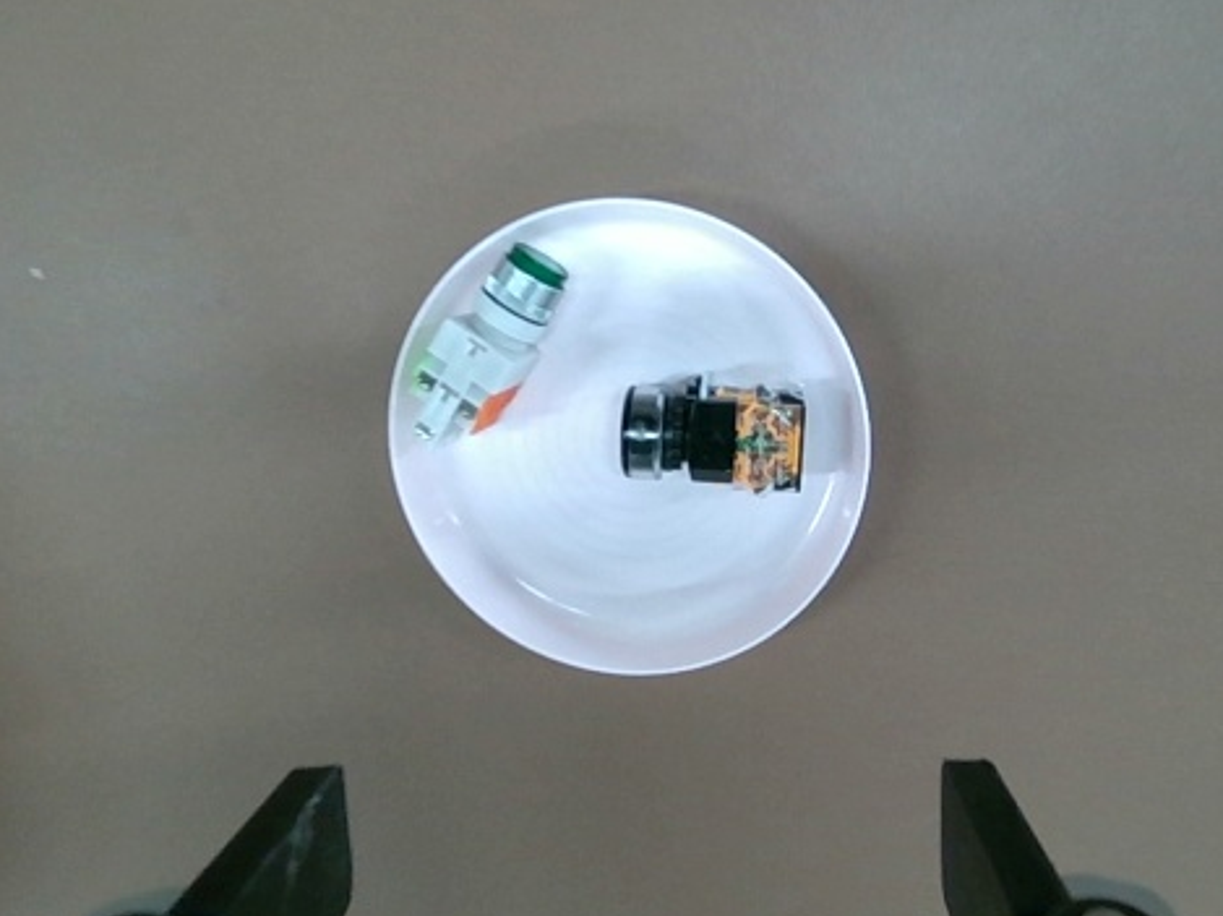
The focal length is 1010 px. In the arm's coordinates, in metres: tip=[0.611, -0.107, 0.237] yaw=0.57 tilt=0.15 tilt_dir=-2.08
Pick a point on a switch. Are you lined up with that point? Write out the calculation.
Switch: pixel (710, 437)
Going straight down, the gripper lands at: (751, 471)
Gap right in the image ≈ -0.015 m
Gap up in the image ≈ 0.013 m
Image right, in the arm's axes = (cos(yaw), sin(yaw)) = (cos(0.57), sin(0.57)) = (0.842, 0.540)
Image up, in the arm's axes = (-sin(yaw), cos(yaw)) = (-0.540, 0.842)
Move = gap right × image right + gap up × image up = -0.015 × (0.842, 0.540) + 0.013 × (-0.540, 0.842) = (-0.020, 0.003) m
New position = tip + move = (0.611, -0.107) + (-0.020, 0.003) = (0.591, -0.104) m
Length of the move = √((-0.020)² + 0.003²) = 0.02022 m
Lined up (within 0.02 m)? 0.02022 ≥ 0.02, so no
